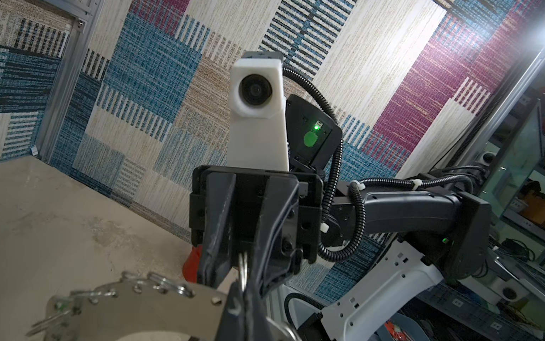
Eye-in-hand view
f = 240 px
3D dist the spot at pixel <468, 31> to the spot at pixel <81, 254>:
0.989 metres
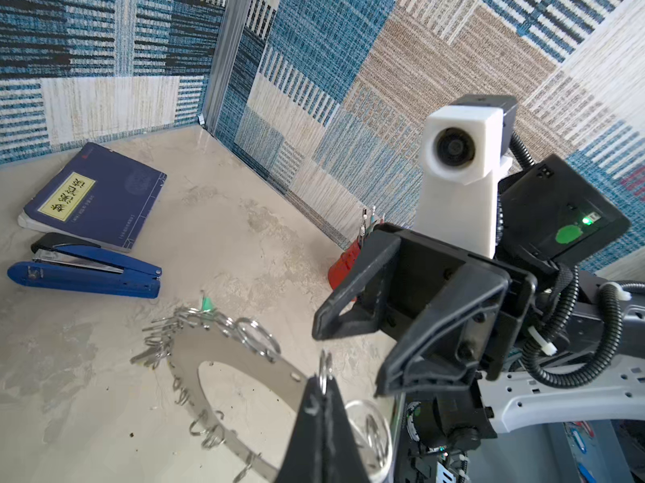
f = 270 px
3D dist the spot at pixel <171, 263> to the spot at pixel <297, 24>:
0.514 metres
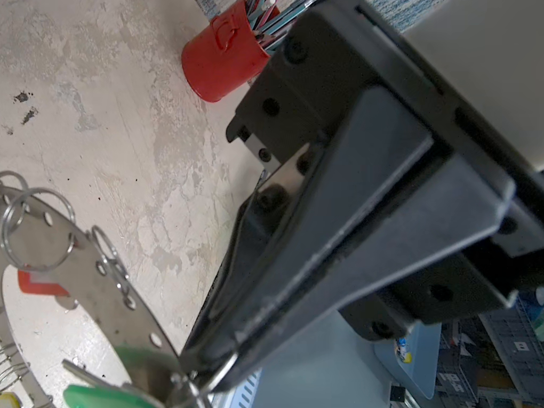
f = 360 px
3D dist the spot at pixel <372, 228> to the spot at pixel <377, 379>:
0.782 metres
